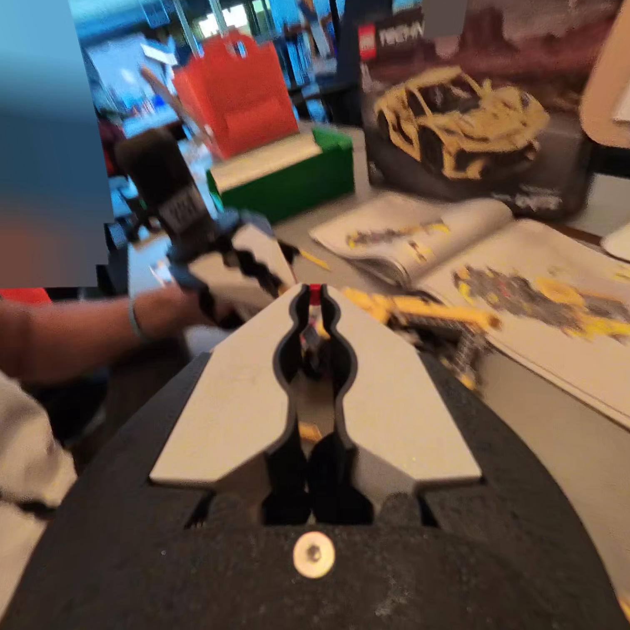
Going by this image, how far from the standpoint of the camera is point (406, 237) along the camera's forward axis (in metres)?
0.462

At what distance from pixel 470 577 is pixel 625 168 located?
3.449 ft

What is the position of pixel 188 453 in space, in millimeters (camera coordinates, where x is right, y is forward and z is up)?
(-26, 68, -28)

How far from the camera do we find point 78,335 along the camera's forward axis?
405 millimetres

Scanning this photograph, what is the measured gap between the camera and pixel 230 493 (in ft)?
0.201

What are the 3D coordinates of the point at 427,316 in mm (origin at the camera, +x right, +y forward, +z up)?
(108, 321, -3)

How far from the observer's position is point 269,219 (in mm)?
684

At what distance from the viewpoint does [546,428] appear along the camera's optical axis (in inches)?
10.10

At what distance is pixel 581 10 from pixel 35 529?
71.3 centimetres

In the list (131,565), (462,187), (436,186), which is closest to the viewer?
(131,565)

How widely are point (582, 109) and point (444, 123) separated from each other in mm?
199

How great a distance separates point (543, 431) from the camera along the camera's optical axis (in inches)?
10.06

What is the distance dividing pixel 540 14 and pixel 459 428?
0.510m

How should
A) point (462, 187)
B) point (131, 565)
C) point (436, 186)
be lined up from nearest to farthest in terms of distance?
1. point (131, 565)
2. point (462, 187)
3. point (436, 186)

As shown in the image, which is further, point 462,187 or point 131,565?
point 462,187

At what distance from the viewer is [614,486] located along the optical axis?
0.217 meters

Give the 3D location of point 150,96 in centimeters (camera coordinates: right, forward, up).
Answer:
(-192.7, 403.5, 254.5)

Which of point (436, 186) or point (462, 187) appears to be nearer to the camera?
point (462, 187)

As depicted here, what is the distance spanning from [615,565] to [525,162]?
451 millimetres

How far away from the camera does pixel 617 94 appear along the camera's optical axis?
0.328 metres

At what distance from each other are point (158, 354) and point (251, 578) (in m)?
0.419

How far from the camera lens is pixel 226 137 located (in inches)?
42.84
